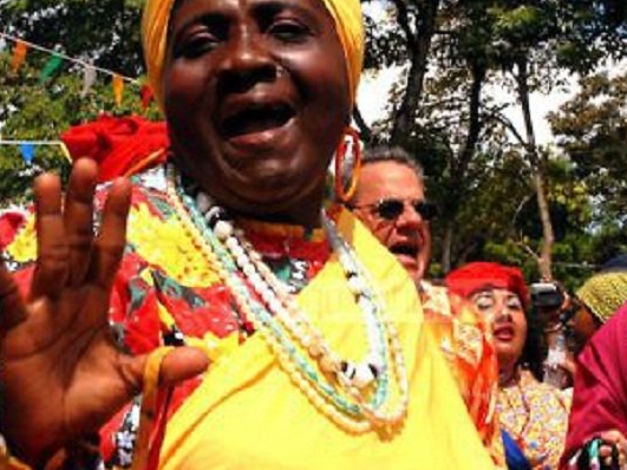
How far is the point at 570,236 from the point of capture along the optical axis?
27993 millimetres

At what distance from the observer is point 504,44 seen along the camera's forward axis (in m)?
18.1

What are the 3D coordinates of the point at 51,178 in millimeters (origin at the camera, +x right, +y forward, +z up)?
(-271, 1540, 58)

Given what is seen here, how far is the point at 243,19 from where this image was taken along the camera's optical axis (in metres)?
2.04

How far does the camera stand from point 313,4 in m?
2.11

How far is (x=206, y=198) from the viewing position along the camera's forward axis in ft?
6.82

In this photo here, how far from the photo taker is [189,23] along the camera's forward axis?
207 cm

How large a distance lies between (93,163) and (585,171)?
2802cm

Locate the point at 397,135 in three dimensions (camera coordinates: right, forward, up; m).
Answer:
(1.07, 18.89, 1.27)

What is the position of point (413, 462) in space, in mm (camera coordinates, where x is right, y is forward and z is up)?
(130, 1891, -294)

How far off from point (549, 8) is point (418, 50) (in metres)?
1.85

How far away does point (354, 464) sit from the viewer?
1.82 meters

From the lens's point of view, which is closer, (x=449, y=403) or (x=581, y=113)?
(x=449, y=403)

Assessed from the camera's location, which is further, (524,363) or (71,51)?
(71,51)

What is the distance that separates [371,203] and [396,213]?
8cm

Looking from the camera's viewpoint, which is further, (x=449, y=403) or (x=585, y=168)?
(x=585, y=168)

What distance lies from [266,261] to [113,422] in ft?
1.59

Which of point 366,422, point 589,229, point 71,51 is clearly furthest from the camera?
point 589,229

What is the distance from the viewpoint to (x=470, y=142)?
2068 cm

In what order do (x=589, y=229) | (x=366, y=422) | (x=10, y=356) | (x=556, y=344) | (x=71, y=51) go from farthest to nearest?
(x=589, y=229) > (x=71, y=51) > (x=556, y=344) > (x=366, y=422) > (x=10, y=356)

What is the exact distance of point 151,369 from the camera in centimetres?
155

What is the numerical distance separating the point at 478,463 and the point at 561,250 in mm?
25695

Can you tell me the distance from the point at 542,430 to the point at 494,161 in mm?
19421
